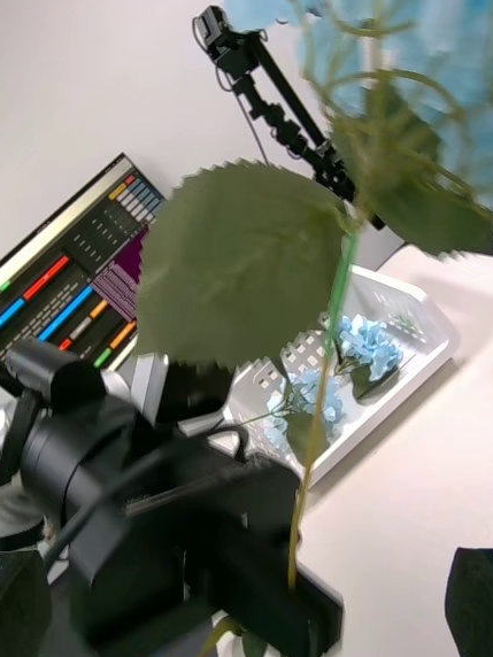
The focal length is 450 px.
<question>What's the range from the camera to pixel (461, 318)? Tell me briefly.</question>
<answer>It's roughly 73.7cm from the lens.</answer>
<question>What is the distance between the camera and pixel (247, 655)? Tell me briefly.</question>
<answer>Estimated at 56.3cm.</answer>
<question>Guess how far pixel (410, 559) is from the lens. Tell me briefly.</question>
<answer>The camera is 51.3cm from pixel (410, 559).</answer>
